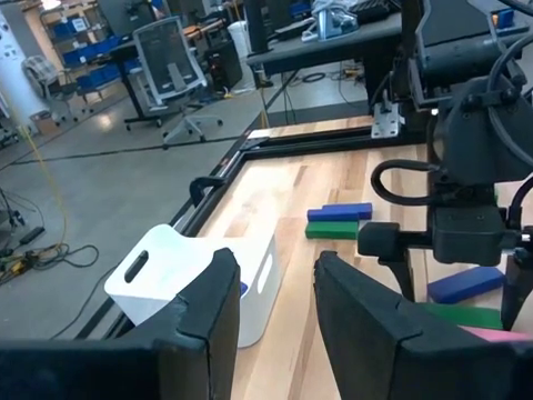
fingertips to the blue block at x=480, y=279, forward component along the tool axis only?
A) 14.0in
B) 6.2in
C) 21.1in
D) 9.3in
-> D
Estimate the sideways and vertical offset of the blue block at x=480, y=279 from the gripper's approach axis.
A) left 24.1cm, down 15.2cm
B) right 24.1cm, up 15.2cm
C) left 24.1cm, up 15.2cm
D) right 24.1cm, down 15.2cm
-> D
